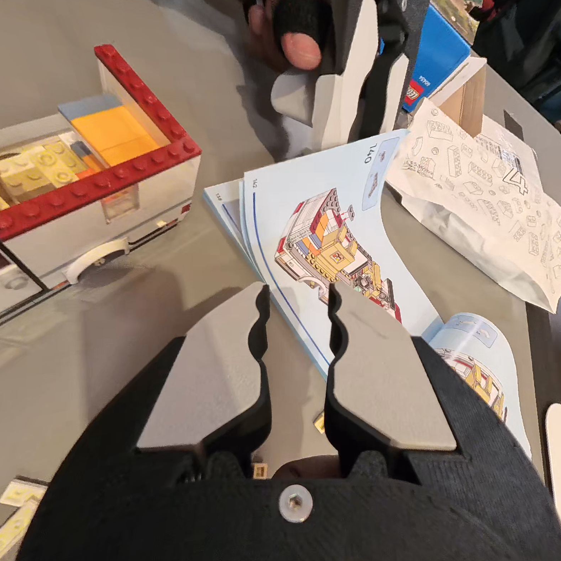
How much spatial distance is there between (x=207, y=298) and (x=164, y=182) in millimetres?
68

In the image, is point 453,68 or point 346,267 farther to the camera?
point 453,68

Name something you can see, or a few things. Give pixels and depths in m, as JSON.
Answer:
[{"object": "brick model", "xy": [81, 184], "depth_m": 0.112}, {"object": "bench", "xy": [51, 370], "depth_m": 0.139}]

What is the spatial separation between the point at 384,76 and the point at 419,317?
17.9cm

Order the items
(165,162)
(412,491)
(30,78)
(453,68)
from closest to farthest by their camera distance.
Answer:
1. (412,491)
2. (165,162)
3. (30,78)
4. (453,68)

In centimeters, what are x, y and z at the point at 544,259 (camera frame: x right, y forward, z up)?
(27.6, 28.2, 2.0)

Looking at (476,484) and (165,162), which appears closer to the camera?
(476,484)

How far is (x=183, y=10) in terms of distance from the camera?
249 millimetres

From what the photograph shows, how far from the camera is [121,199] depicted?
0.13 metres

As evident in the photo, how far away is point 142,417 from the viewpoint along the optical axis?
0.07 metres

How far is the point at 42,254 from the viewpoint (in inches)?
4.66

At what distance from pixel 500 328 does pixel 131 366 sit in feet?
1.09

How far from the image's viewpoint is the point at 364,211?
0.24 meters

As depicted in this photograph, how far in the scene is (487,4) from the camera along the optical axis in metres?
2.55

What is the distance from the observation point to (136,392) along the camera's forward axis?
0.08 m

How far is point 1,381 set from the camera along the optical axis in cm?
13.1

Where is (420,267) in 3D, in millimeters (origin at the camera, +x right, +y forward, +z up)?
(133, 263, 10)

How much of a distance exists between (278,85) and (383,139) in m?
0.08
